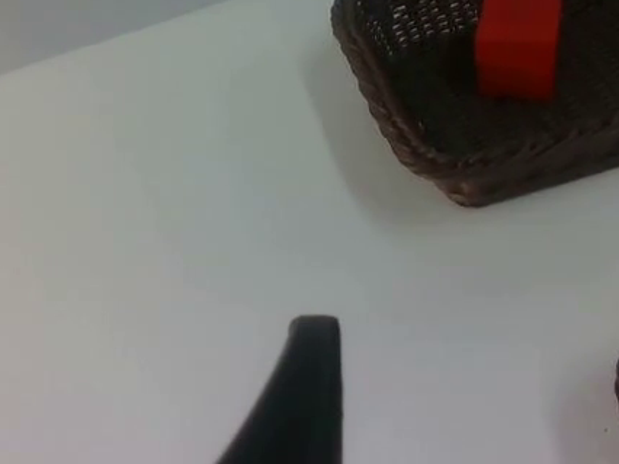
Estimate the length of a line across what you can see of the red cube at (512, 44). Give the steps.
True size ≈ 4.9 cm
Opposite edges: (475, 42), (556, 47)
Size in pixels = √((556 - 475)² + (47 - 42)²) = 81 px
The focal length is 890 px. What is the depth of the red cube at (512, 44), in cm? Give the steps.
Depth = focal length · true size / size in pixels = 890 · 4.9 / 81 = 53.8 cm
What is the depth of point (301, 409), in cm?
8.9
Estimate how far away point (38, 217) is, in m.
0.606
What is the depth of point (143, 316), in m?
0.540
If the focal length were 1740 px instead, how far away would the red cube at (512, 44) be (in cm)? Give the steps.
Depth = focal length · true size / size in pixels = 1740 · 4.9 / 81 = 105.3 cm
